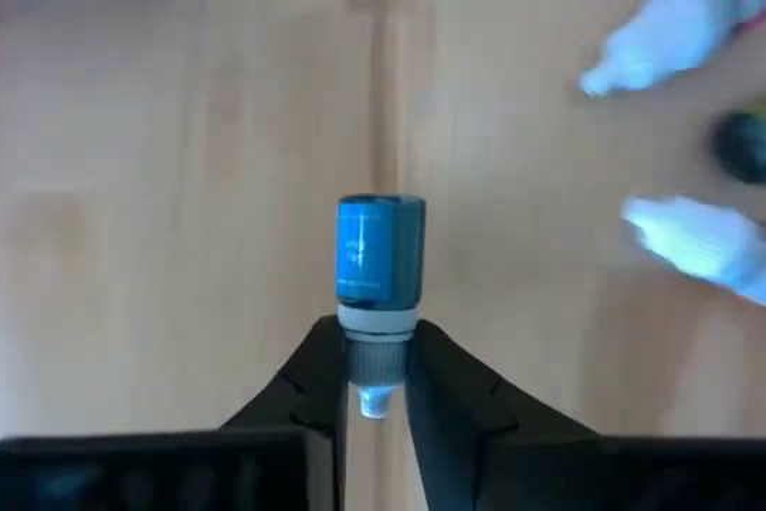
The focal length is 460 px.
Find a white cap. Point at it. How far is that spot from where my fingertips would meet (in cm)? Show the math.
Where the fingertips would meet: at (381, 340), depth ≈ 11.0 cm
White cap: at (698, 234), depth ≈ 10.7 cm
Forward = object depth − fingertip depth = 10.7 − 11.0 = -0.3 cm
Right of the fingertips ≈ 7.4 cm
Down from the fingertips ≈ -2.5 cm
Straight-line distance = √(forward² + right² + down²) = √((-0.3)² + 7.4² + (-2.5)²) = 7.8 cm
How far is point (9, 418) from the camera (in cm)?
13.8
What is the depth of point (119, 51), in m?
0.121
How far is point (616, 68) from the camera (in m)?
0.103
